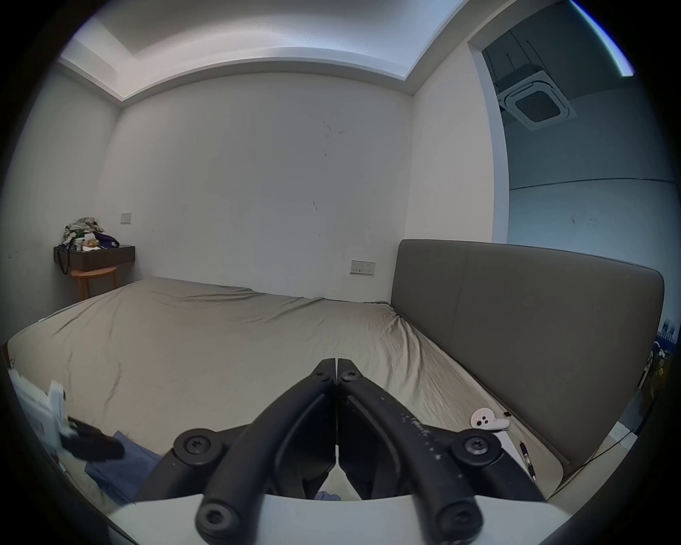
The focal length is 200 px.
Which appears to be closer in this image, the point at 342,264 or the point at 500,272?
the point at 500,272

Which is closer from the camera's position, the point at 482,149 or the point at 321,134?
the point at 482,149

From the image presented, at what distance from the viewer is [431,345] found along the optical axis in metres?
0.86

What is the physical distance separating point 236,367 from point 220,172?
4.435 ft

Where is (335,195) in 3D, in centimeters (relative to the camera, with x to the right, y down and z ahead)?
(-4.0, -54.9, 135.4)

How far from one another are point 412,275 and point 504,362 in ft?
2.53

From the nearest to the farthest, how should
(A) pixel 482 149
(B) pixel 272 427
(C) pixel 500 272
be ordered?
(B) pixel 272 427 → (C) pixel 500 272 → (A) pixel 482 149

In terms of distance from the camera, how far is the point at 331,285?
145.5cm

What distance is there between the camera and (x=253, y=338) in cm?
75.1

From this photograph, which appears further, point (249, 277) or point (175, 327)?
point (249, 277)

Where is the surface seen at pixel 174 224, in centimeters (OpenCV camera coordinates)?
(-130.7, -38.1, 120.4)

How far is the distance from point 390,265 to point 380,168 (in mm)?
739

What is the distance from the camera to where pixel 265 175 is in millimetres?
1261

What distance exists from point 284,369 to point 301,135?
1482 millimetres

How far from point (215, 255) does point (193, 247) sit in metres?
0.21

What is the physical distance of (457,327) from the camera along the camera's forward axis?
2.386 feet

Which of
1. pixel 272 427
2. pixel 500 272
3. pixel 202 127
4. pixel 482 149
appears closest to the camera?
pixel 272 427

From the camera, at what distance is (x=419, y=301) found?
106.3 centimetres

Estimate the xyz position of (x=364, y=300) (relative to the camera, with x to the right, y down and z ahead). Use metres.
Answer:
(0.177, 0.206, 1.507)

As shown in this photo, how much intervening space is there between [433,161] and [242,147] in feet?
4.42

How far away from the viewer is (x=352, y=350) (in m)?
0.78

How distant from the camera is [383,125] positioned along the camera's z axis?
1.30m

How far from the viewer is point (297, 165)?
128.2 cm
